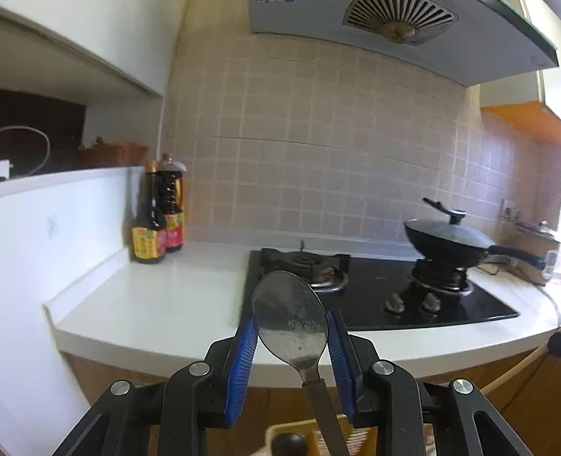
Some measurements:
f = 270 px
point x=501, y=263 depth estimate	93 cm
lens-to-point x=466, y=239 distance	56 cm
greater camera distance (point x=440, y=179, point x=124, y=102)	Point x=440, y=179
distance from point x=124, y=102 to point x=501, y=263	170 cm
